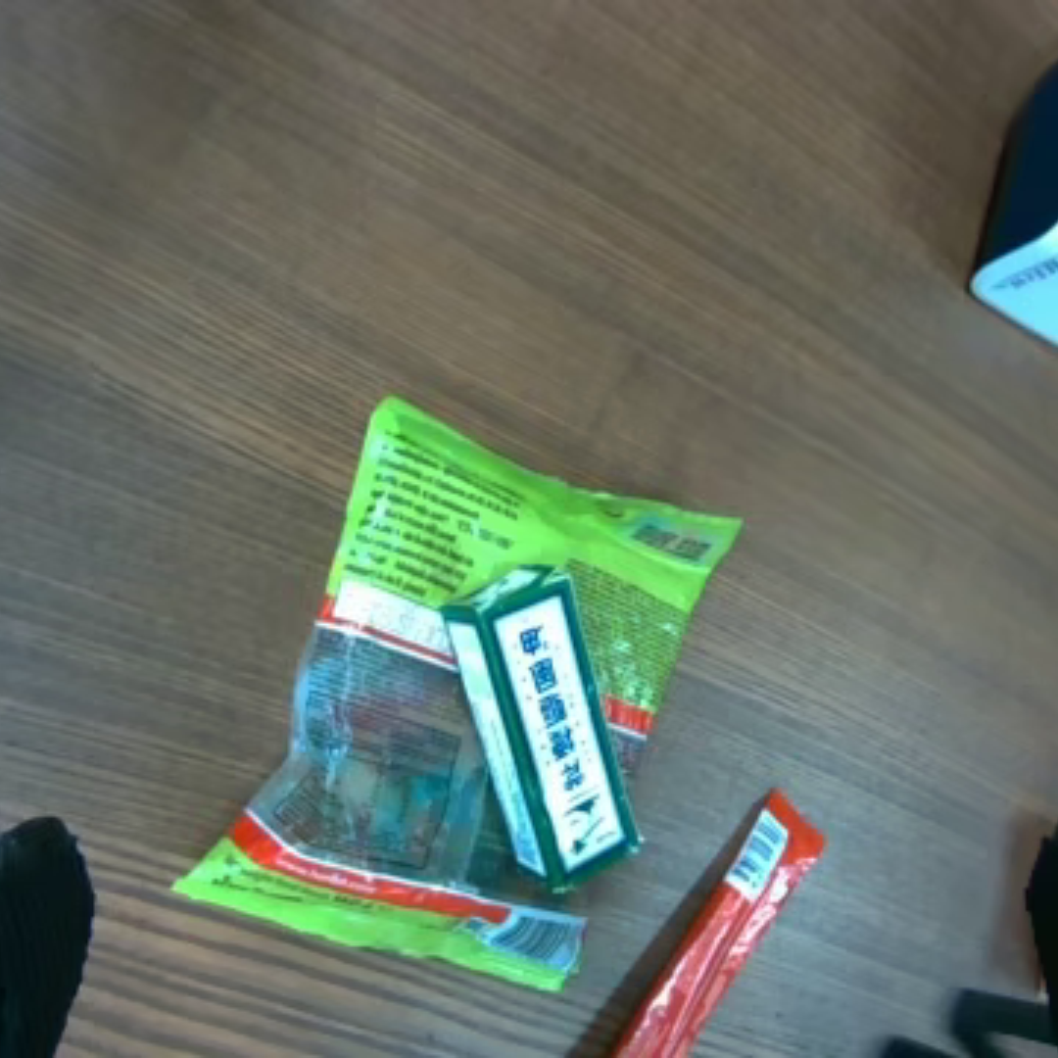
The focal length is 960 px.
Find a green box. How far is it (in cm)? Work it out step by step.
Pixel: (515, 630)
Endpoints: (501, 580), (586, 877)
Apparent size = sqrt((586 - 501)**2 + (877 - 580)**2) = 309 px
True size ~ 9.7 cm
Distance = focal length * true size / apparent size = 960 * 9.7 / 309 = 30.1 cm
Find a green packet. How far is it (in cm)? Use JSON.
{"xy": [365, 856], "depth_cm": 28.2}
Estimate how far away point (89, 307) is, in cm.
28.0
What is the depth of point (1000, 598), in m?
0.439
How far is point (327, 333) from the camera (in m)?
0.310
